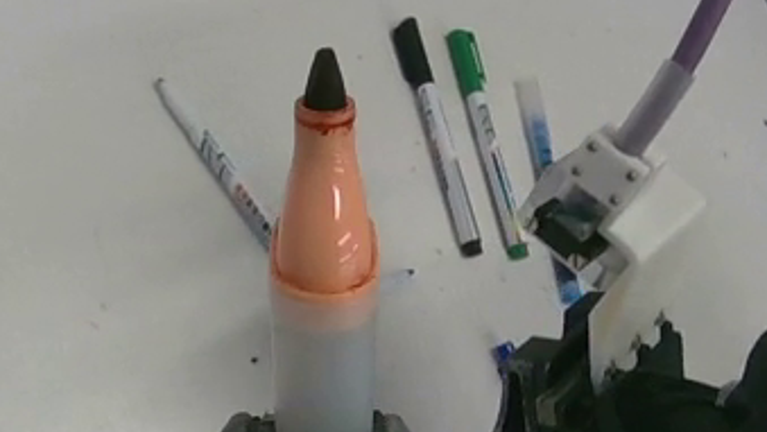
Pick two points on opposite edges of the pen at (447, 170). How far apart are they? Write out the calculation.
Real size: about 13.7 cm
Opposite edges: (402, 23), (474, 254)
Size in the image = sqrt((474 - 402)^2 + (254 - 23)^2) = 242 px
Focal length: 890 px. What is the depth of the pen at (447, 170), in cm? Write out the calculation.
Distance from the camera = focal length * real size / size in the image = 890 * 13.7 / 242 = 50.4 cm
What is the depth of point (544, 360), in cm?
29.2
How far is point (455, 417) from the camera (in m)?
0.446
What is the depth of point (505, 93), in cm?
52.9
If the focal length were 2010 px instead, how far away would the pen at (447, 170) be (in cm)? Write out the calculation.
Distance from the camera = focal length * real size / size in the image = 2010 * 13.7 / 242 = 113.8 cm
